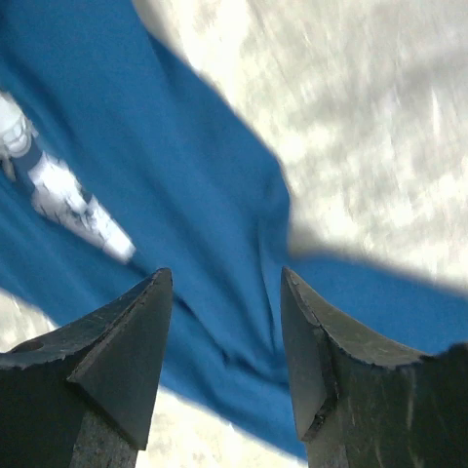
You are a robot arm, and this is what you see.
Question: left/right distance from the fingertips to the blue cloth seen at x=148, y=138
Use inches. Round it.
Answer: left 2

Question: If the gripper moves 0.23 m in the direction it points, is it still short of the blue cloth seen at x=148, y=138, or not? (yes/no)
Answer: no

